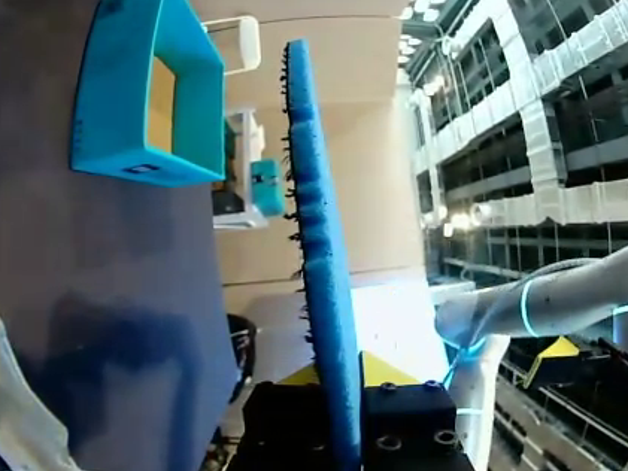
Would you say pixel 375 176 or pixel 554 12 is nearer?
pixel 375 176

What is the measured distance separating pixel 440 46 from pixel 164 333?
24.800ft

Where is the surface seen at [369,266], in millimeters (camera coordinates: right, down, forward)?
(423, 237, 2404)

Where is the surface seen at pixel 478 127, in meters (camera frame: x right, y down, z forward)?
(3.084, -2.086, 5.187)

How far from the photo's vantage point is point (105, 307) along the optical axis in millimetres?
408

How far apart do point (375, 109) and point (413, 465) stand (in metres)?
2.838

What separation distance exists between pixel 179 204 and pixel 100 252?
1.135ft

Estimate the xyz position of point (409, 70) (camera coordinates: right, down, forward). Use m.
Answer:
(2.248, -4.076, 6.757)

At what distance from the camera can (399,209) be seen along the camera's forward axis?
8.179 feet

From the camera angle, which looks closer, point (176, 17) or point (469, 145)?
point (176, 17)

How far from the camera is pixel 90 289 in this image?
378 mm

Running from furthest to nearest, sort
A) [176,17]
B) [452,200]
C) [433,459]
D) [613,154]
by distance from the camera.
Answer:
[452,200]
[613,154]
[176,17]
[433,459]

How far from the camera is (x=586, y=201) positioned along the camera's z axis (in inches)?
125.62

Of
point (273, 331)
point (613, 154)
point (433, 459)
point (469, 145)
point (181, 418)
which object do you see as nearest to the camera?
point (433, 459)

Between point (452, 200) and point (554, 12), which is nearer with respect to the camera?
point (554, 12)

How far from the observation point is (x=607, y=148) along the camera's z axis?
2.918m

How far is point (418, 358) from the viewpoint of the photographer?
1.804 m

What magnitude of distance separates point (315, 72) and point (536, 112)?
147.69 inches

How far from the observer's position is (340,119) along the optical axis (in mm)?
2559

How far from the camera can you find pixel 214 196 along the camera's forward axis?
198.8cm

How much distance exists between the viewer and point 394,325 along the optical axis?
6.409ft

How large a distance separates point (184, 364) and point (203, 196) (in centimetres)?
50.4

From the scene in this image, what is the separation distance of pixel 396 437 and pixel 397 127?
2824 millimetres
